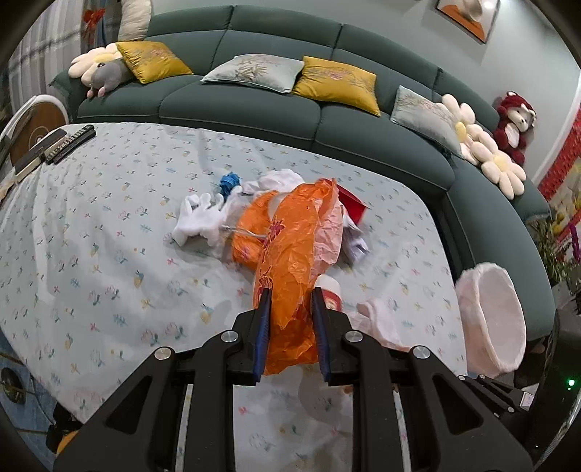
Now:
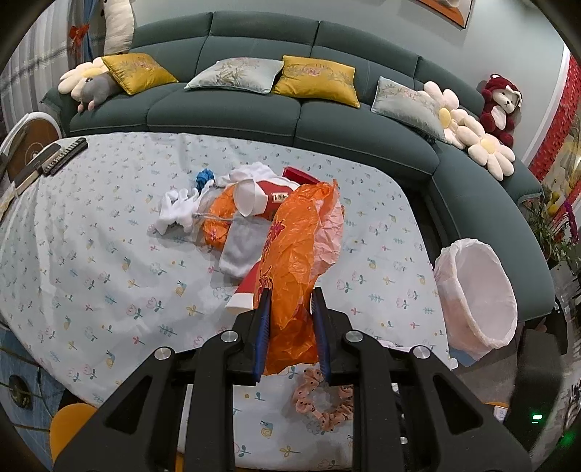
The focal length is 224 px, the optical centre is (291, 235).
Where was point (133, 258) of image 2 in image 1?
[147, 272]
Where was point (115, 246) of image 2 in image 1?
[124, 256]
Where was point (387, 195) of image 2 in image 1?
[415, 214]
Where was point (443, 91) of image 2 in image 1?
[460, 105]
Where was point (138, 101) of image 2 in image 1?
[151, 90]
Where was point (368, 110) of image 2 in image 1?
[387, 119]
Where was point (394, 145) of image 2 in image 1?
[413, 158]
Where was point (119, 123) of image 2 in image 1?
[129, 113]
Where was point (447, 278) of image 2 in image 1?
[469, 304]
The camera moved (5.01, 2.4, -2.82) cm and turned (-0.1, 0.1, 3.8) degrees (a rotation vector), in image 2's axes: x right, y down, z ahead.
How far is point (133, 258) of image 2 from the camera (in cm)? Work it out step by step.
Same point in image 1: (147, 272)
Lens distortion: too large to triangulate
Depth ≈ 25.9 cm
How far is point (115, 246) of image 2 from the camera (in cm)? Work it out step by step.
Same point in image 1: (124, 256)
Lens distortion: too large to triangulate
Depth ≈ 26.1 cm
